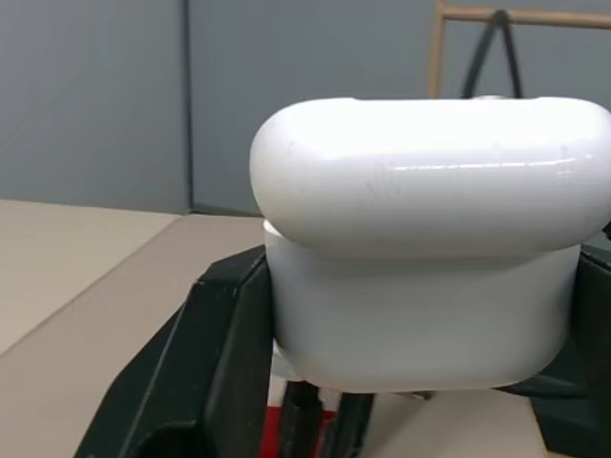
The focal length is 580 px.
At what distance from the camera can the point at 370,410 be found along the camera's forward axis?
10.71 inches

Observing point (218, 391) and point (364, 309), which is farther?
point (364, 309)

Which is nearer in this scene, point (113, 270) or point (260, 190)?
point (260, 190)

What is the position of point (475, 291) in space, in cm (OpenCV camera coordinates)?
(2.6, 1.0, 8.6)

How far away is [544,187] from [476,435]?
26.4 centimetres

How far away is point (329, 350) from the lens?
9.3 cm

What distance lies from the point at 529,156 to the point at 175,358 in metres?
0.051

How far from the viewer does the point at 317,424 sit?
0.284m

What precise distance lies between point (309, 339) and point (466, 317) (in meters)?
0.025

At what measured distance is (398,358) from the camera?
9.2cm

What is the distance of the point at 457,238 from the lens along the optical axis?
0.249 ft

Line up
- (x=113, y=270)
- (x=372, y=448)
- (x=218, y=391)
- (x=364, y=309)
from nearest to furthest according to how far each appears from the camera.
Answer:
(x=218, y=391) < (x=364, y=309) < (x=372, y=448) < (x=113, y=270)

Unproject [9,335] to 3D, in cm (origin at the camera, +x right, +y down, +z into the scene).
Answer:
(-20.1, 7.3, 41.5)

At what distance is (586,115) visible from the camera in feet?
0.249

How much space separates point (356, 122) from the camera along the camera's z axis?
0.253 feet

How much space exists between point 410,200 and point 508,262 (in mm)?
22

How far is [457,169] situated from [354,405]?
214 millimetres

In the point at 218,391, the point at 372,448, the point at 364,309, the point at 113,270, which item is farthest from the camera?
the point at 113,270

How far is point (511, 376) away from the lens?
3.63 inches

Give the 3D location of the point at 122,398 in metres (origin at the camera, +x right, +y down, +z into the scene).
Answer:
(-0.020, 0.019, 0.066)

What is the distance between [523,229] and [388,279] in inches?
0.86

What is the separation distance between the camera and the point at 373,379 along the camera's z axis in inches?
3.72
